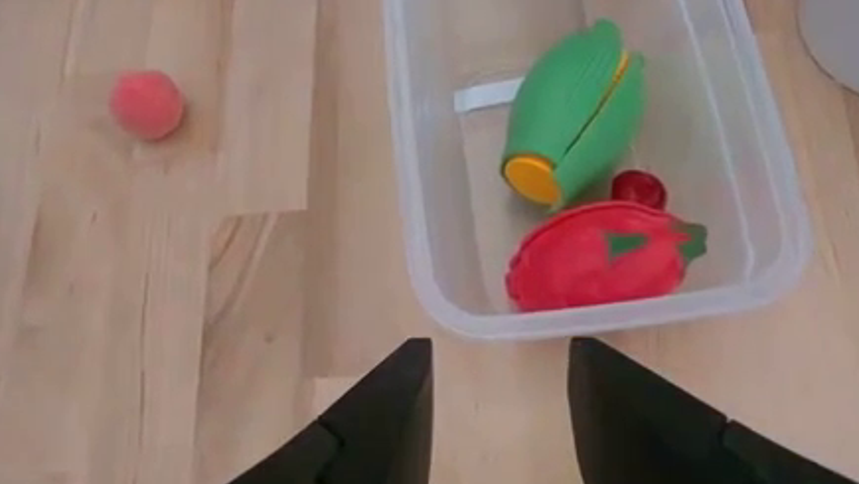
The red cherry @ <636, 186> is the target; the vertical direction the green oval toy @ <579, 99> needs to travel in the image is down.
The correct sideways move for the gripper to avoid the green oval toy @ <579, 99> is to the left.
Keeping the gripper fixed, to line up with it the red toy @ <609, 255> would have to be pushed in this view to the left.
